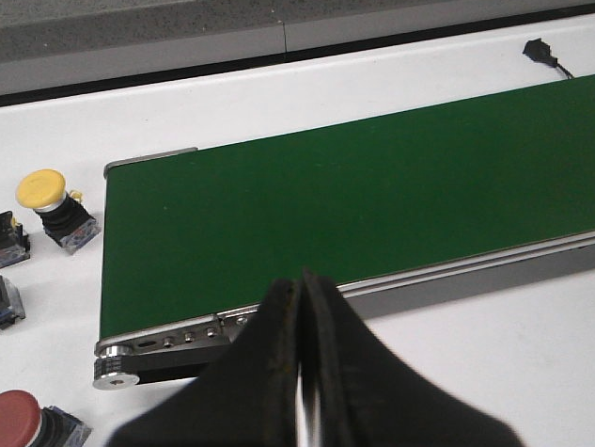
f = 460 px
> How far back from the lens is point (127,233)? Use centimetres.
34.7
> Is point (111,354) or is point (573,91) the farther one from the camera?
point (573,91)
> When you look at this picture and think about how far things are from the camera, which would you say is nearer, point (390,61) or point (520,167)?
point (520,167)
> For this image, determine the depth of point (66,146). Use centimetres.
49.3
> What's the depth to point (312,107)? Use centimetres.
51.0
